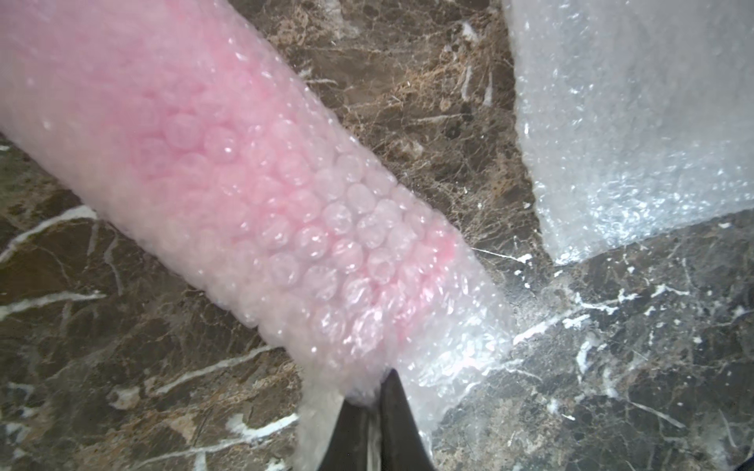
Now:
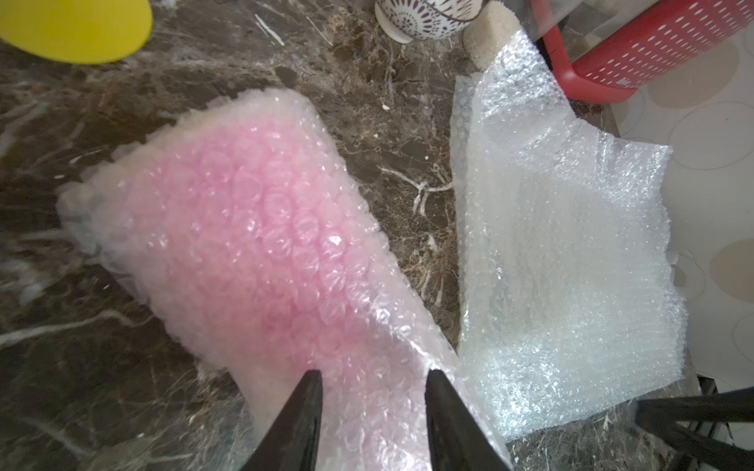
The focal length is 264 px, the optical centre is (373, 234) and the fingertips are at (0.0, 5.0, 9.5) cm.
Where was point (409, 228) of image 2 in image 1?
[433, 22]
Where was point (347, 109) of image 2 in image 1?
out of view
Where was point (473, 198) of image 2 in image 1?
out of view
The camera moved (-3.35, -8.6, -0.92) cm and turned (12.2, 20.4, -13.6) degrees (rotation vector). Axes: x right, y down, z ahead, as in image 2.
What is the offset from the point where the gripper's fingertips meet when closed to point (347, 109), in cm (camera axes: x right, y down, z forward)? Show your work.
In image 1: out of view, so can't triangulate
Depth ~ 21.8 cm
Right of the camera ~ -2.1 cm
Down from the camera ~ -9.7 cm
From the fingertips = (right, down, depth) - fingertips = (-2.1, -9.7, 21.8) - (0.0, 5.0, 9.5) = (-2.1, -14.7, 12.3) cm
Between the fingers? no
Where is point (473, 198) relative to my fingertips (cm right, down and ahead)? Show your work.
In image 1: out of view, so can't triangulate
Depth ~ 24.9 cm
Right of the camera ~ 9.4 cm
Down from the camera ~ -3.2 cm
From the fingertips = (right, down, depth) - fingertips = (9.4, -3.2, 24.9) - (0.0, 5.0, 9.5) = (9.4, -8.2, 15.4) cm
Between the fingers? no
